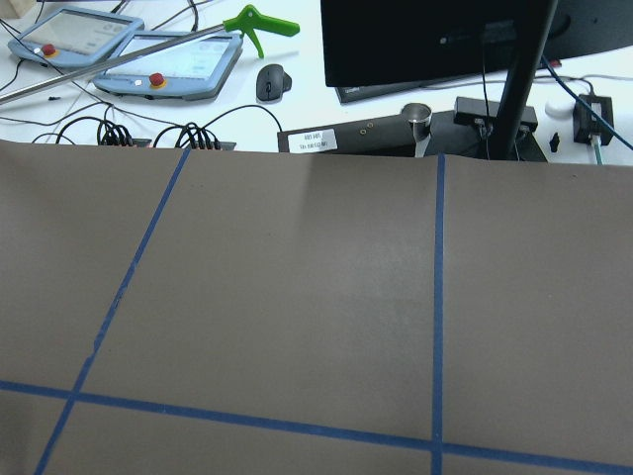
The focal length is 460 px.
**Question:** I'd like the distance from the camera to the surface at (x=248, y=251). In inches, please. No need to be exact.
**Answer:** 24 inches

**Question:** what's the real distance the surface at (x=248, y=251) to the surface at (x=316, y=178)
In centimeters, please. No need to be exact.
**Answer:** 15 centimeters

